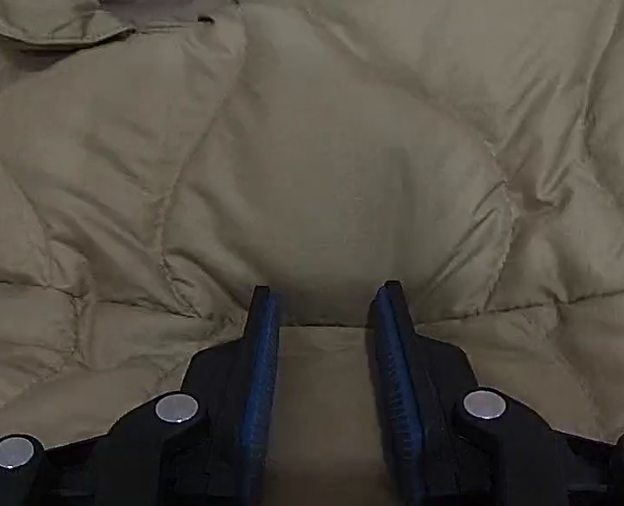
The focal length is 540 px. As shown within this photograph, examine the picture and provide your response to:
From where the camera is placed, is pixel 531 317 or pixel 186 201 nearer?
pixel 531 317

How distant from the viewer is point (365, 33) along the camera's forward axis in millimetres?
143

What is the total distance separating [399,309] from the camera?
10.4 centimetres

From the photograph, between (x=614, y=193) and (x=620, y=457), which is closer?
(x=620, y=457)

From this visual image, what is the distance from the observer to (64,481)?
70 millimetres

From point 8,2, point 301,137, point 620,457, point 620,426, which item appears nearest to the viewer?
point 620,457

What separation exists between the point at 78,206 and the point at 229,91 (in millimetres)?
55

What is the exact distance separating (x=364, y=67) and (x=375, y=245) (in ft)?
0.168

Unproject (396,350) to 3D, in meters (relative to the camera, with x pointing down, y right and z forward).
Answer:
(0.018, 0.015, 0.095)

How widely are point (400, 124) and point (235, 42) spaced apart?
0.198ft

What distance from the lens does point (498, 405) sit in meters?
0.077

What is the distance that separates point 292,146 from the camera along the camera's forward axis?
13.3 cm

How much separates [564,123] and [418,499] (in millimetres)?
99

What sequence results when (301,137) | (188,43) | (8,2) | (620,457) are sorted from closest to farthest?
(620,457) → (301,137) → (188,43) → (8,2)

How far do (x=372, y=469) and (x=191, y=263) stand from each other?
0.071m

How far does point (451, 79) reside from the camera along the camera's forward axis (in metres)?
0.134

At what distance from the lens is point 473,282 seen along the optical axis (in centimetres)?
11.6

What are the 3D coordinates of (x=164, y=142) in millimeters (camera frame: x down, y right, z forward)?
(-31, -42, 147)

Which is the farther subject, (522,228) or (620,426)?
(522,228)

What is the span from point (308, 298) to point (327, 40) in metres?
0.073

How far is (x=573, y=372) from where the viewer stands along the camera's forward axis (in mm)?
100

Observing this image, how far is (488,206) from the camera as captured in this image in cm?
11.9

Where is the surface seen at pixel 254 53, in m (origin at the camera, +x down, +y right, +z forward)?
(-0.057, -0.017, 0.148)
